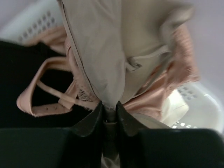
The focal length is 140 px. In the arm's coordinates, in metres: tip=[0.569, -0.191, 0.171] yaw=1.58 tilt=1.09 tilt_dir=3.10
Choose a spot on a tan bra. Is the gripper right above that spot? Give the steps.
Tan bra: pixel (101, 45)
Where the gripper would land: (109, 103)
Error right in the picture: about -0.011 m
Error up in the picture: about 0.041 m
Picture right, in the arm's axes = (cos(yaw), sin(yaw)) = (cos(1.58), sin(1.58)) = (-0.009, 1.000)
Picture up, in the arm's axes = (-sin(yaw), cos(yaw)) = (-1.000, -0.009)
Move = error right * picture right + error up * picture up = -0.011 * (-0.009, 1.000) + 0.041 * (-1.000, -0.009) = (-0.041, -0.011) m
Goal = tip + move = (0.569, -0.191) + (-0.041, -0.011) = (0.528, -0.202) m
Length of the move = sqrt((-0.041)^2 + (-0.011)^2) = 0.042 m
Lined up (within 0.02 m)? 0.042 >= 0.02, so no
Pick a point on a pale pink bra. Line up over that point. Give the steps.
Pale pink bra: pixel (52, 109)
Where the gripper would land: (109, 103)
Error right in the picture: about -0.065 m
Error up in the picture: about -0.005 m
Picture right, in the arm's axes = (cos(yaw), sin(yaw)) = (cos(1.58), sin(1.58)) = (-0.009, 1.000)
Picture up, in the arm's axes = (-sin(yaw), cos(yaw)) = (-1.000, -0.009)
Move = error right * picture right + error up * picture up = -0.065 * (-0.009, 1.000) + (-0.005) * (-1.000, -0.009) = (0.006, -0.065) m
Goal = tip + move = (0.569, -0.191) + (0.006, -0.065) = (0.575, -0.256) m
Length of the move = sqrt(0.006^2 + (-0.065)^2) = 0.065 m
Lined up before moving (within 0.02 m)? 0.065 >= 0.02, so no
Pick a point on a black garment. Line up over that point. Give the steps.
Black garment: pixel (14, 69)
Where the gripper would land: (109, 103)
Error right in the picture: about -0.114 m
Error up in the picture: about 0.042 m
Picture right, in the arm's axes = (cos(yaw), sin(yaw)) = (cos(1.58), sin(1.58)) = (-0.009, 1.000)
Picture up, in the arm's axes = (-sin(yaw), cos(yaw)) = (-1.000, -0.009)
Move = error right * picture right + error up * picture up = -0.114 * (-0.009, 1.000) + 0.042 * (-1.000, -0.009) = (-0.041, -0.114) m
Goal = tip + move = (0.569, -0.191) + (-0.041, -0.114) = (0.528, -0.305) m
Length of the move = sqrt((-0.041)^2 + (-0.114)^2) = 0.121 m
Lined up before moving (within 0.02 m)? 0.121 >= 0.02, so no
